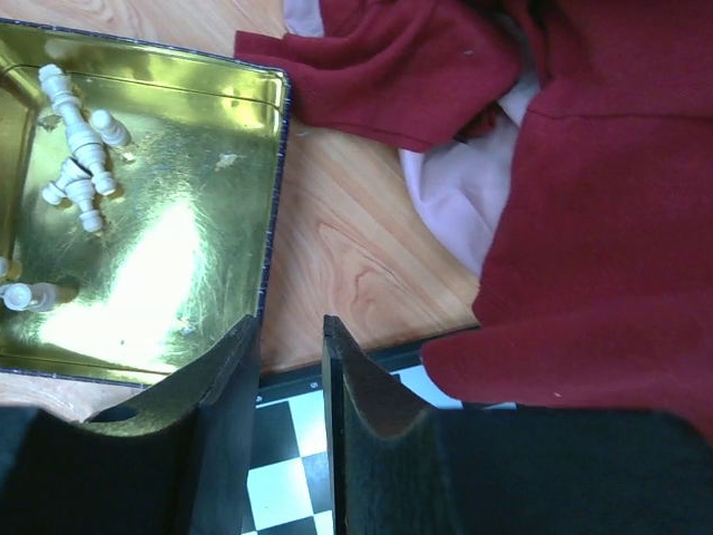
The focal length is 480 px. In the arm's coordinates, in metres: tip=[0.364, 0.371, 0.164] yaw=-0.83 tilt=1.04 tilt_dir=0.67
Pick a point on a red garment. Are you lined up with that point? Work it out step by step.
Red garment: pixel (631, 305)
Where the gripper would land, going straight down: (275, 336)
Gap right in the image ≈ 0.084 m
Gap up in the image ≈ 0.004 m
Image right, in the arm's axes = (cos(yaw), sin(yaw)) = (cos(-0.83), sin(-0.83)) = (0.675, -0.738)
Image up, in the arm's axes = (-sin(yaw), cos(yaw)) = (0.738, 0.675)
Move = gap right * image right + gap up * image up = 0.084 * (0.675, -0.738) + 0.004 * (0.738, 0.675) = (0.060, -0.059) m
Goal = tip + move = (0.364, 0.371) + (0.060, -0.059) = (0.424, 0.312) m
Distance to move = sqrt(0.060^2 + (-0.059)^2) = 0.084 m
Lined up (within 0.02 m)? 0.084 >= 0.02, so no
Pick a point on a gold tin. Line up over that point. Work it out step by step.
Gold tin: pixel (162, 278)
Where the gripper would land, going straight down: (275, 336)
Gap right in the image ≈ -0.067 m
Gap up in the image ≈ 0.034 m
Image right, in the arm's axes = (cos(yaw), sin(yaw)) = (cos(-0.83), sin(-0.83)) = (0.675, -0.738)
Image up, in the arm's axes = (-sin(yaw), cos(yaw)) = (0.738, 0.675)
Move = gap right * image right + gap up * image up = -0.067 * (0.675, -0.738) + 0.034 * (0.738, 0.675) = (-0.020, 0.072) m
Goal = tip + move = (0.364, 0.371) + (-0.020, 0.072) = (0.344, 0.443) m
Distance to move = sqrt((-0.020)^2 + 0.072^2) = 0.075 m
Lined up already (within 0.02 m)? 0.075 >= 0.02, so no
